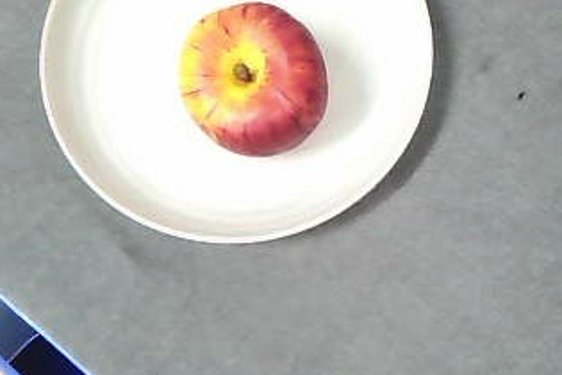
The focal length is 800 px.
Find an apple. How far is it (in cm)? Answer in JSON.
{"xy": [254, 75], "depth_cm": 37.0}
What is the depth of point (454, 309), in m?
0.40
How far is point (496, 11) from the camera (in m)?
0.43
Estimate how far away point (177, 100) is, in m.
0.42
